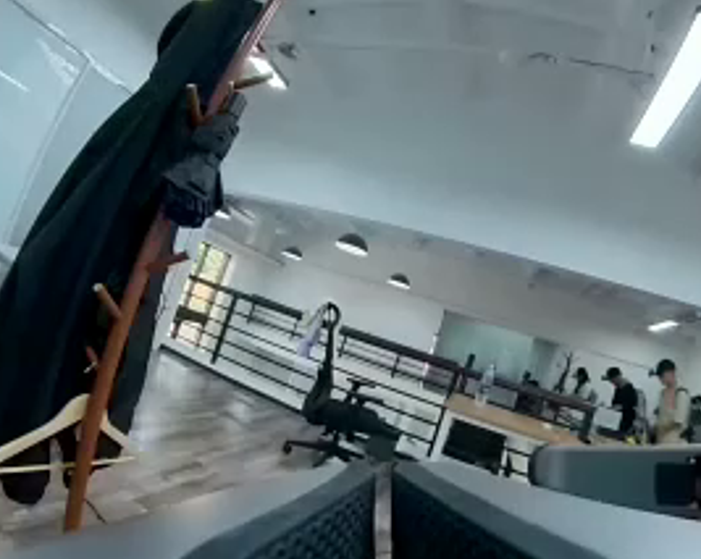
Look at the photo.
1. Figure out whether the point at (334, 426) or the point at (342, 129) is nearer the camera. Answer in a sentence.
It looks like the point at (334, 426) is nearer.
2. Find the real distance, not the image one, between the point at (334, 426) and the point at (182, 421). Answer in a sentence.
The distance is about 1.13 m.
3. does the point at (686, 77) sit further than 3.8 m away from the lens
no
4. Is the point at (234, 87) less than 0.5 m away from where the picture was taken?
no
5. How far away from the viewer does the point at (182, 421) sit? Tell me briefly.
About 2.77 m.
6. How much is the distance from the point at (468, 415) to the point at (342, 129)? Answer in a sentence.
It comes to 3.47 m.
